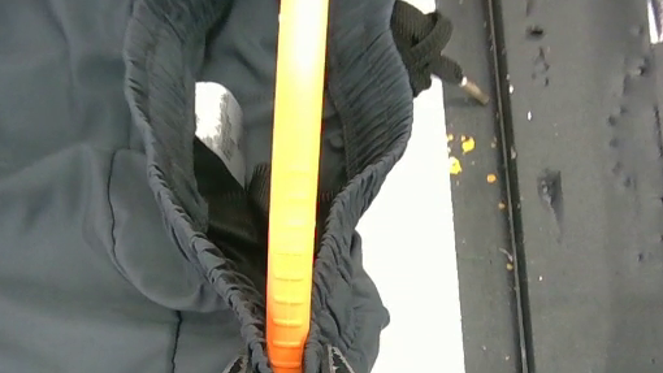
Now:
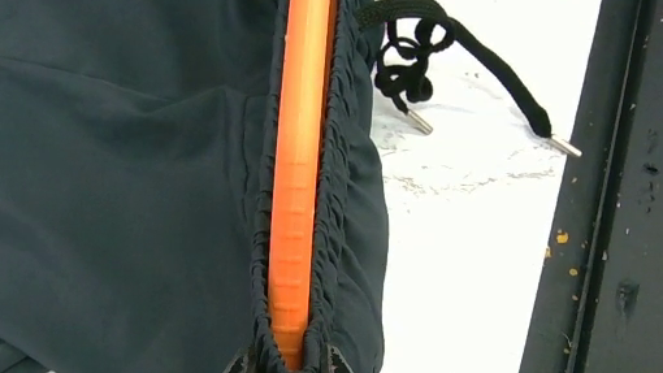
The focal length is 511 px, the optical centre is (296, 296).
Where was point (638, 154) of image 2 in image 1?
[517, 19]
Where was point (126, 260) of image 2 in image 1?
[32, 347]
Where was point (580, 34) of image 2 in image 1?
out of view
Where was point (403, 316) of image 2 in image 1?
hidden
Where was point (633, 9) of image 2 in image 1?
out of view
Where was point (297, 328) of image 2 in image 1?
moved
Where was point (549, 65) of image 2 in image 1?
out of view
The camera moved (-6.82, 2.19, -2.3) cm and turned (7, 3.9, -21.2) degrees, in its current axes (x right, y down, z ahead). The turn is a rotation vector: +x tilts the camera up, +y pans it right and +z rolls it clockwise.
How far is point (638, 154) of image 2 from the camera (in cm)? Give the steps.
Match in image 1: (517, 19)
Lens distortion: small
Without the rotation = (517, 19) rotated by (-7, -3.9, 21.2) degrees = (536, 184)
Disparity in x = 536 - 638 = -102 px
Pixels from centre = 536 - 296 = 240 px
Depth = (focal length * move right - pixels from centre * move ahead) / disparity = (511 * (-6.82) - 240 * (-2.3)) / (-102) = (-3485.02 - (-552)) / (-102) = -2933.02 / (-102) = 28.8 cm
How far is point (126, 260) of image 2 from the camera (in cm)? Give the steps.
Match in image 1: (32, 347)
Lens distortion: small
Without the rotation = (32, 347) rotated by (-7, -3.9, 21.2) degrees = (-28, 302)
Disparity in x = -28 - 126 = -154 px
Pixels from centre = -28 - 296 = -324 px
Depth = (focal length * move right - pixels from centre * move ahead) / disparity = (511 * (-6.82) - (-324) * (-2.3)) / (-154) = (-3485.02 - 745.2) / (-154) = -4230.22 / (-154) = 27.5 cm
